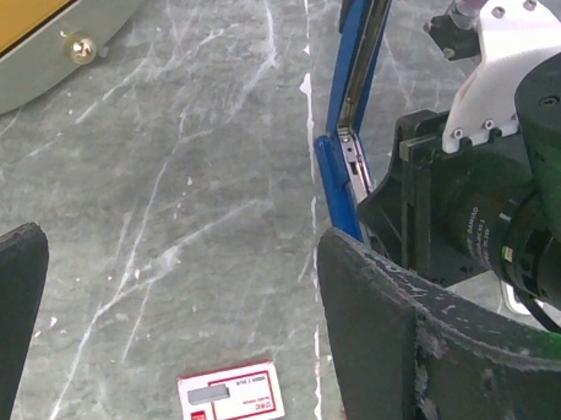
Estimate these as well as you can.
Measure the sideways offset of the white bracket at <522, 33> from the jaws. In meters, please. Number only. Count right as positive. 0.153
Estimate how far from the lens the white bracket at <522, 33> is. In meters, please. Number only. 0.242
